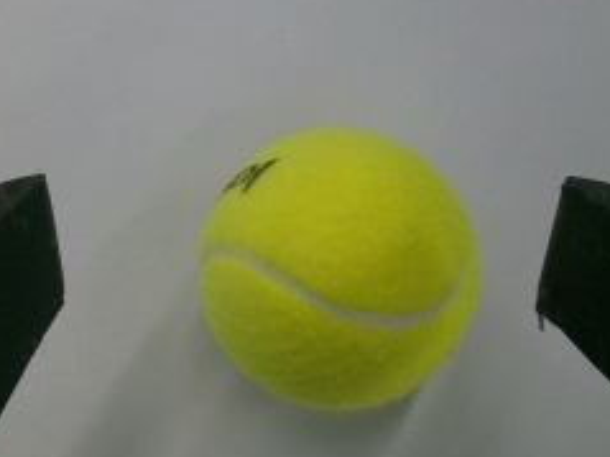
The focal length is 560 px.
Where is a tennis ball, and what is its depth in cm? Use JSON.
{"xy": [343, 254], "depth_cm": 10.7}
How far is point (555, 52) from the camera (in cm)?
20.6
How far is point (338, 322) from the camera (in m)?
0.108
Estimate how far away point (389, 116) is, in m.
0.191
